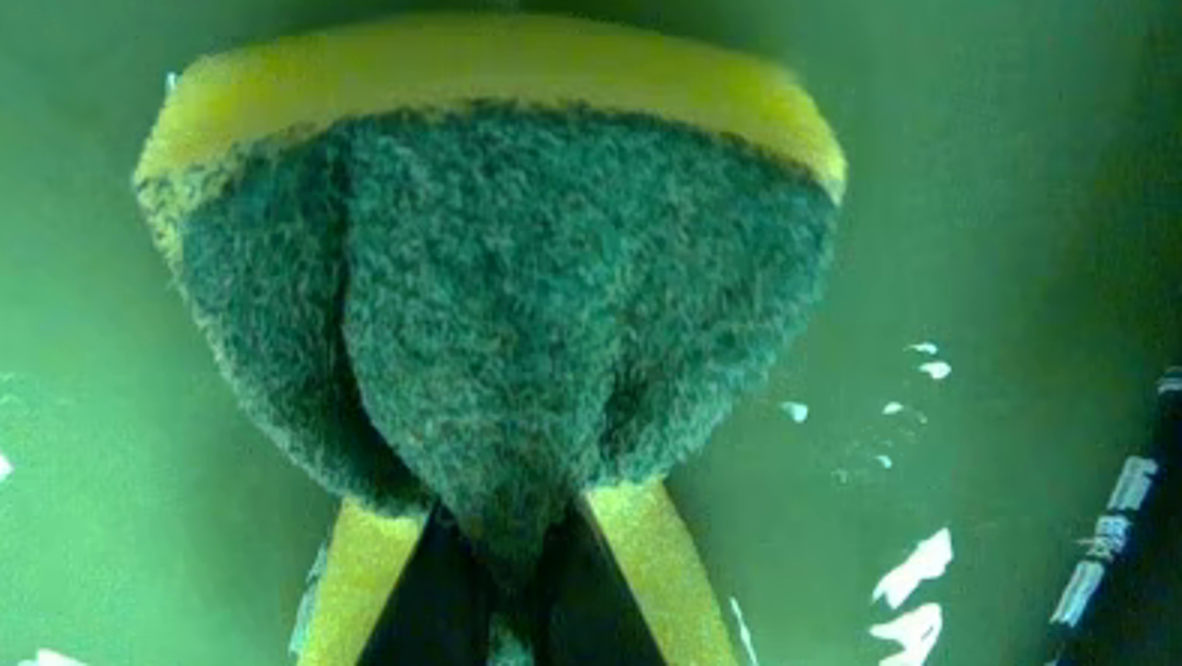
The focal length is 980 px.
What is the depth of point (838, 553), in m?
0.11
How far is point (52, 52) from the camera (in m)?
0.09
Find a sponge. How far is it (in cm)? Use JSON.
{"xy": [493, 265], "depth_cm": 7.2}
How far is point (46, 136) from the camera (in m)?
0.10
